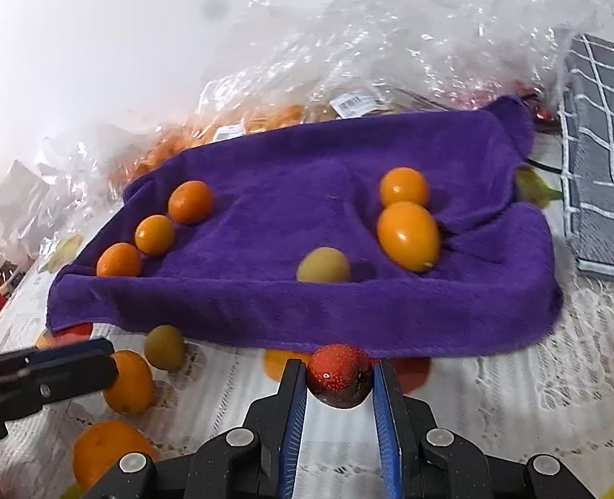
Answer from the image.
Query: Give a pixel on a loose orange, and its distance along the optical axis in mm.
Result: (128, 383), 159 mm
Query: Estimate the distance that separates the spot at pixel (610, 407) and the spot at pixel (440, 282). Answer in a sentence.
Result: In the real scene, the spot at pixel (610, 407) and the spot at pixel (440, 282) are separated by 96 mm, point to point.
Query: For this image, determine the depth of the spot at pixel (471, 323). Answer in a sentence.
Result: From the lens, the spot at pixel (471, 323) is about 127 mm away.
Query: camera-to-spot at pixel (355, 213) minus camera-to-yellow-green fruit at (166, 346)? Answer in a sentence.
Result: The extra depth of the spot at pixel (355, 213) over the yellow-green fruit at (166, 346) is 45 mm.
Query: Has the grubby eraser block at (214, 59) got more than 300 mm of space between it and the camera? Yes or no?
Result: I can't tell, because I don't see any grubby eraser block.
Query: Give the pixel coordinates of a red fruit.
Result: (339, 376)
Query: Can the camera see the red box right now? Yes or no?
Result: no
